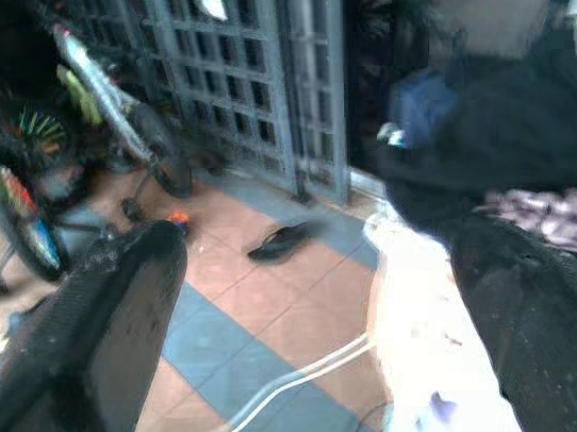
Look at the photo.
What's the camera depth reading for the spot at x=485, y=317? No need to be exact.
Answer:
Approx. 0.09 meters.
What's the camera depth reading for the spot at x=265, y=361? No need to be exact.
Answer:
Approx. 1.12 meters.
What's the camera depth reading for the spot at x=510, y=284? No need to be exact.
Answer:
Approx. 0.08 meters.
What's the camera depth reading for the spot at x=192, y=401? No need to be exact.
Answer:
Approx. 1.06 meters.
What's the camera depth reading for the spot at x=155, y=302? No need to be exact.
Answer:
Approx. 0.08 meters.
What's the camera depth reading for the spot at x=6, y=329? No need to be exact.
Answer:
Approx. 1.33 meters.
